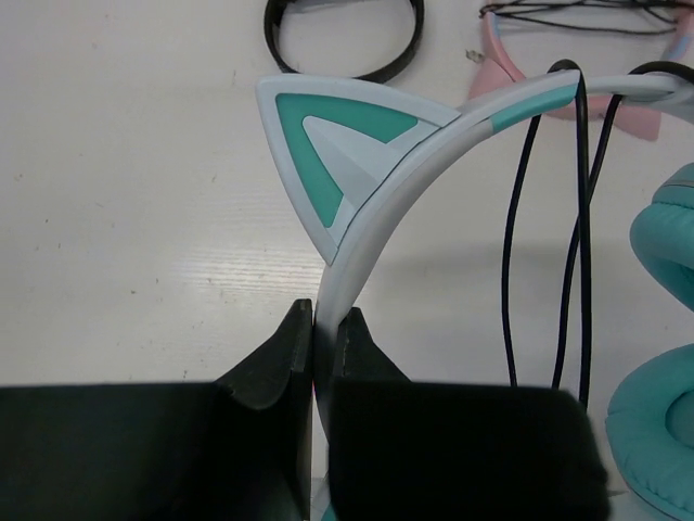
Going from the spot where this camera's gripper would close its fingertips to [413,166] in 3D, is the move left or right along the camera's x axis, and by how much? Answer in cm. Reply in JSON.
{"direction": "right", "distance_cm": 2.3}

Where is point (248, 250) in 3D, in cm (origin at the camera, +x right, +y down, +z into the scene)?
(-9.1, -1.3, 39.6)

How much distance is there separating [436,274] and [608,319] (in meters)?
0.15

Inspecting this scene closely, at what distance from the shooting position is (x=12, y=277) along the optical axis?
410 mm

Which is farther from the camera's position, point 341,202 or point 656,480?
point 656,480

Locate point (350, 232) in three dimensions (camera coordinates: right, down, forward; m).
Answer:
(0.001, -0.009, 0.115)

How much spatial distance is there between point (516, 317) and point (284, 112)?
32.2cm

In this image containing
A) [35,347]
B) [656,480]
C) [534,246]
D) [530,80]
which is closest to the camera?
[530,80]

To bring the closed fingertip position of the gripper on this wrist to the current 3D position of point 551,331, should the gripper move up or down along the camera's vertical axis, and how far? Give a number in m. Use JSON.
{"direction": "down", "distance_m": 0.042}

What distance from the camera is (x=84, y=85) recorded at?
1.397ft

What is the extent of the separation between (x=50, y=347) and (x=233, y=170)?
242 millimetres

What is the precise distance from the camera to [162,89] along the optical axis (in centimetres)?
41.9

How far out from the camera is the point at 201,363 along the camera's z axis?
389 mm

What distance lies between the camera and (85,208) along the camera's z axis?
1.353 ft

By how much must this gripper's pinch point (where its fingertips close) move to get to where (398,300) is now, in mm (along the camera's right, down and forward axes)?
(52, 15, 232)

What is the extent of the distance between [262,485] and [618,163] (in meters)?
0.43

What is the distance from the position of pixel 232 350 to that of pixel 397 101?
0.33 meters

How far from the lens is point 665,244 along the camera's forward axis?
136mm

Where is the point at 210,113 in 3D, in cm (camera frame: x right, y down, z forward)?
(-13.3, -14.7, 41.3)

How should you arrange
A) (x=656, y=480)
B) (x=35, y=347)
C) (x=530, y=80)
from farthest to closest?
(x=35, y=347), (x=656, y=480), (x=530, y=80)

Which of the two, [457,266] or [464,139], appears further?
[457,266]

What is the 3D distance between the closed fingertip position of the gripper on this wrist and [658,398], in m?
0.14

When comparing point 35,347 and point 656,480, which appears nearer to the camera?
point 656,480

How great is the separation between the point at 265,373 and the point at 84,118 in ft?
1.48

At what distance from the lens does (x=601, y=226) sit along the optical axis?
0.37m

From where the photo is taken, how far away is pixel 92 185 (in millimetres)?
414

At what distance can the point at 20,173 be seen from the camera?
42.1 cm
